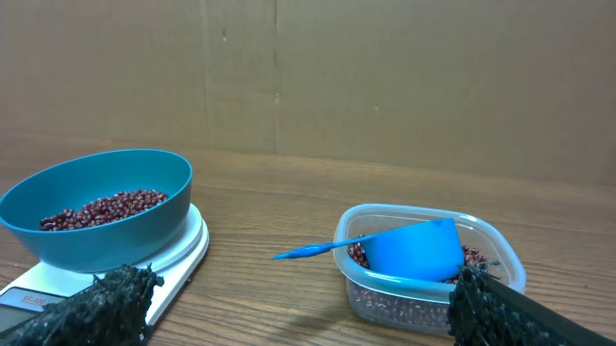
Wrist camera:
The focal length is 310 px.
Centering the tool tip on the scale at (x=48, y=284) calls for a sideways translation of 24.7 centimeters to the left.
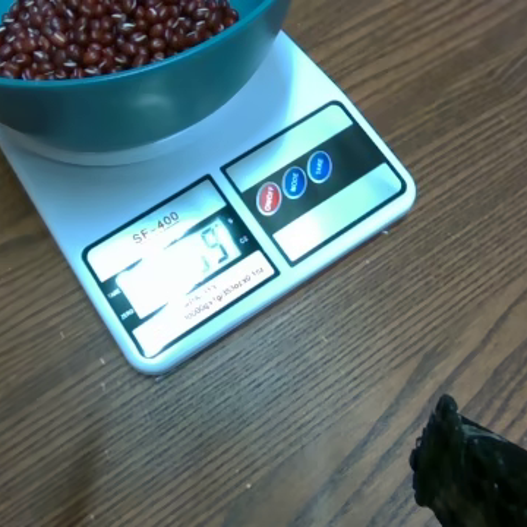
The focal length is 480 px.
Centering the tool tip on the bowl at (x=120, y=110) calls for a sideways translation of 2.5 centimeters to the left.
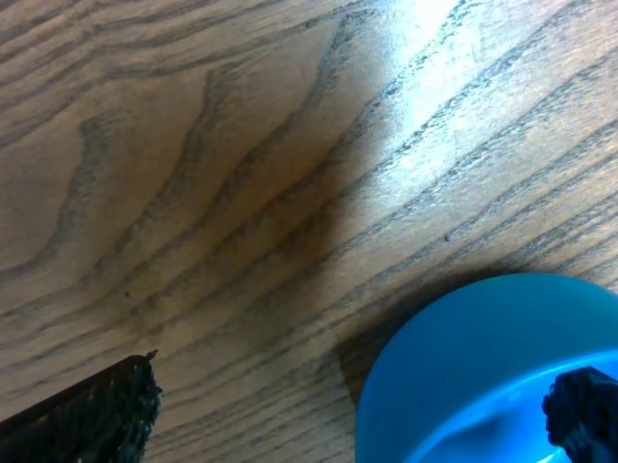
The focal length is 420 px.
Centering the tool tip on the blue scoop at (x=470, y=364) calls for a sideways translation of 2.2 centimeters to the right.
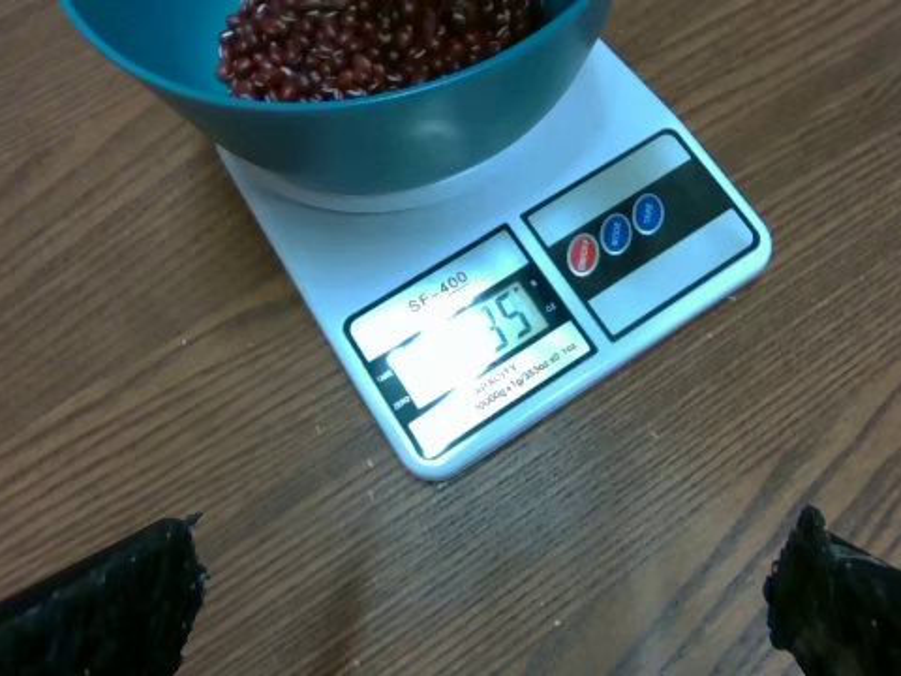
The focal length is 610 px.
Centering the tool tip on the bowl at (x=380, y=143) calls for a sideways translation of 2.8 centimeters to the left.
